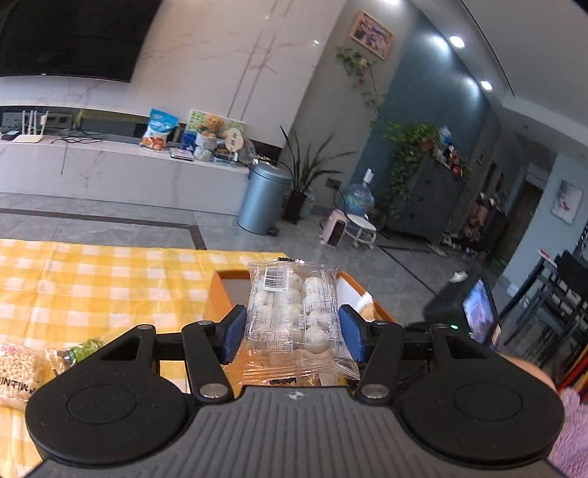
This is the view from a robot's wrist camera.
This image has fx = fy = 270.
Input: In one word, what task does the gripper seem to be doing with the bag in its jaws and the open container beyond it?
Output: Packing
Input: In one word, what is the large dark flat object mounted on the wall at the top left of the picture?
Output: Television
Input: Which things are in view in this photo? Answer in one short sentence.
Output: A black gripper, clear packets of food, a cardboard box, a yellow checked cloth, a trash bin, plants and a wall-mounted television are in view.
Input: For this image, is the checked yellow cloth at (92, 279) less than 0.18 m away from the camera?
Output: No.
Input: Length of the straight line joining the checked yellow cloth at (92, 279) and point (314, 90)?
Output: Just about 1.93 m.
